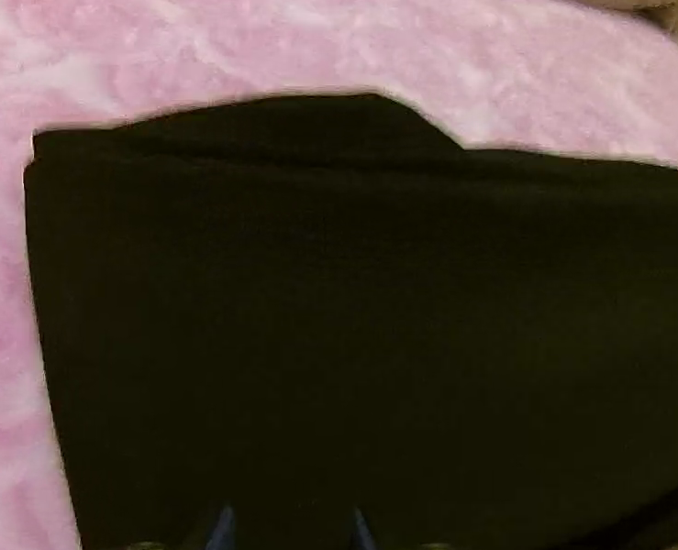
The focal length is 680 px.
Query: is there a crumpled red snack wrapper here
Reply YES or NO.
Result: NO
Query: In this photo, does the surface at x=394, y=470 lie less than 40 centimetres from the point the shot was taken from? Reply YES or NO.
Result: YES
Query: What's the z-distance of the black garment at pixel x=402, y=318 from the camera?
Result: approx. 24.7 centimetres
